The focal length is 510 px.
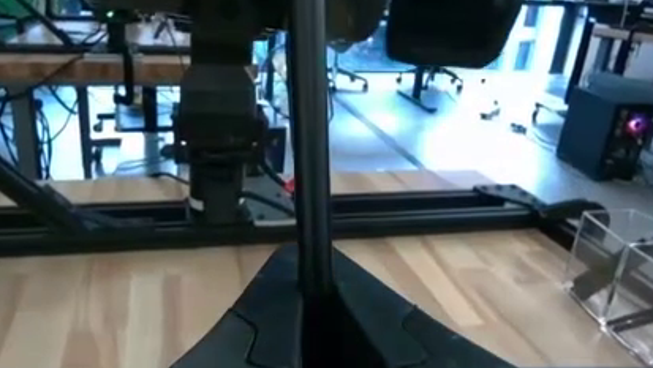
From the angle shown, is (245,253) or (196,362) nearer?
(196,362)

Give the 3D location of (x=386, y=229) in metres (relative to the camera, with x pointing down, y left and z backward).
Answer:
(0.049, -0.062, -0.559)

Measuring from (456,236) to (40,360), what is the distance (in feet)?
1.376

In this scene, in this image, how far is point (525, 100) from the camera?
4479 mm

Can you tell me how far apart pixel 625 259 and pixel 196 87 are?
1.228 feet

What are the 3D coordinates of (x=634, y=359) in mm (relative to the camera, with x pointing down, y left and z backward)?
(132, -230, -415)

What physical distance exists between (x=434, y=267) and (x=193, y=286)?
0.754 ft

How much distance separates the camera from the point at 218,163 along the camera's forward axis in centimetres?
47.9

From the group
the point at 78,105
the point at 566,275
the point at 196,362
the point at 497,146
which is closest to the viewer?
the point at 196,362

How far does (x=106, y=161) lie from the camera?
2447 millimetres

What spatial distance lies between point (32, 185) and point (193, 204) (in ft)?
0.488

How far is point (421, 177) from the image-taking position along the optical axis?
0.704 meters

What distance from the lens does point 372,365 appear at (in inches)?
2.66

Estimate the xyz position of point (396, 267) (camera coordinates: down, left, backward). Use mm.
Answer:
(80, -65, -505)

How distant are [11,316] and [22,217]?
14.0 cm

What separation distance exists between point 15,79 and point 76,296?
3.668 ft

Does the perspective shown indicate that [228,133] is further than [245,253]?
No

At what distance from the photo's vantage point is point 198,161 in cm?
47.5

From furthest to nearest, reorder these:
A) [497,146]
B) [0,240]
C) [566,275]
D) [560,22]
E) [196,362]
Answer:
[560,22] > [497,146] > [566,275] > [0,240] > [196,362]

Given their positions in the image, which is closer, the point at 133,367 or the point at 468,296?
the point at 133,367

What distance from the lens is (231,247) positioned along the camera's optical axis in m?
0.508

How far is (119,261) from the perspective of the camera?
18.20 inches

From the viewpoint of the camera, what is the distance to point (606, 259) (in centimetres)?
45.1
